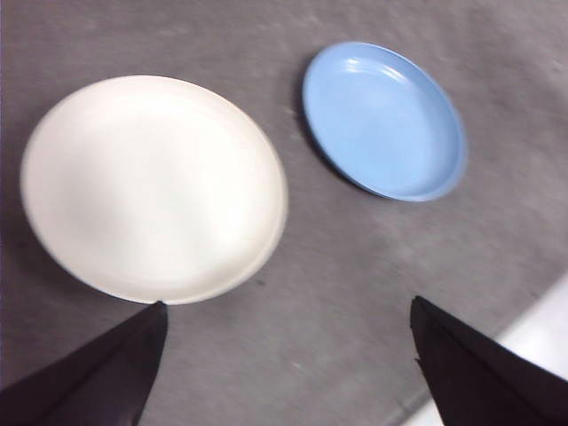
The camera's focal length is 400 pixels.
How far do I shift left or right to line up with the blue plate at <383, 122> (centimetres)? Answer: Should be 10.8 centimetres to the right.
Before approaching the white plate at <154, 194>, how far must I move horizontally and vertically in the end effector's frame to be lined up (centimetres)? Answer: It's 11.7 centimetres to the left and 3.5 centimetres down in the gripper's frame.
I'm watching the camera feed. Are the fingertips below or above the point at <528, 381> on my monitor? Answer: In the frame, the fingertips are above the point at <528, 381>.
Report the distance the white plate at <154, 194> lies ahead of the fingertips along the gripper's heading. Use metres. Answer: Something like 0.225 metres.
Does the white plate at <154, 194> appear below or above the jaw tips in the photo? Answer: In the photo, the white plate at <154, 194> is above the jaw tips.
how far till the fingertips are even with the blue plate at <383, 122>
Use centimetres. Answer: Approx. 37.4 centimetres.
